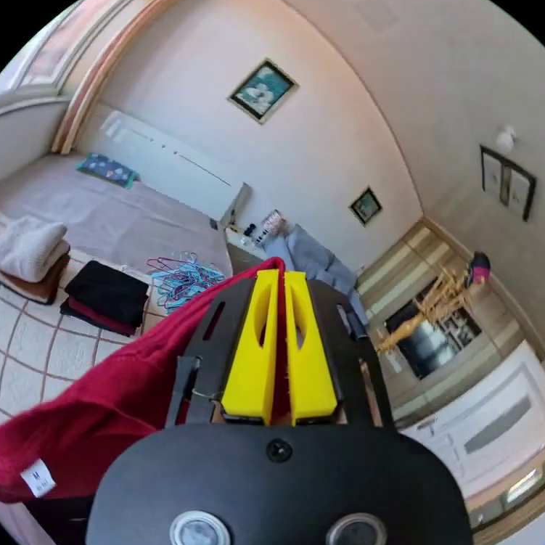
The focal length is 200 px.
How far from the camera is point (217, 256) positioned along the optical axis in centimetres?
171.9

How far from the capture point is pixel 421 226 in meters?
3.334

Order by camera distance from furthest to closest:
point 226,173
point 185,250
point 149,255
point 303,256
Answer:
point 303,256, point 226,173, point 185,250, point 149,255

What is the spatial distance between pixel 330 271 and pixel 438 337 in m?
2.130

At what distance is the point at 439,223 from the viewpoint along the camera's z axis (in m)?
2.978

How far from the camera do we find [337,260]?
130.84 inches

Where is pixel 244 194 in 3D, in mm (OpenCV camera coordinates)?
(-345, -948, 2381)

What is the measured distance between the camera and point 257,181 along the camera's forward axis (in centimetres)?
234.2

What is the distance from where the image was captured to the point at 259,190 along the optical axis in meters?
2.414

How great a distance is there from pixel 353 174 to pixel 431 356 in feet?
9.914

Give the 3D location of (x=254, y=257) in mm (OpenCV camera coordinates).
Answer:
(-218, -176, 2444)

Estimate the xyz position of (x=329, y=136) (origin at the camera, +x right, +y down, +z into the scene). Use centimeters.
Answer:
(67.3, -169.4, 217.8)

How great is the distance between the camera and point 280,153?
219.6cm

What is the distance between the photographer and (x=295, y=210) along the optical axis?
2712mm

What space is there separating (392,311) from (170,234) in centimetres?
343.8

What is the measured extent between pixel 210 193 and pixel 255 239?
2.791 feet

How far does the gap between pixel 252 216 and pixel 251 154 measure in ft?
2.530

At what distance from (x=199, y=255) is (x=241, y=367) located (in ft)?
5.208

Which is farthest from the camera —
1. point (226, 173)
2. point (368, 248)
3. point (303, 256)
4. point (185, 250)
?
point (368, 248)

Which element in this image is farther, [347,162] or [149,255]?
[347,162]

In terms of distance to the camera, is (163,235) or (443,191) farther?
(443,191)

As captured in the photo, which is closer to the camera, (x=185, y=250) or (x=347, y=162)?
(x=185, y=250)

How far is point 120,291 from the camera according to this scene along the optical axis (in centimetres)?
72.7
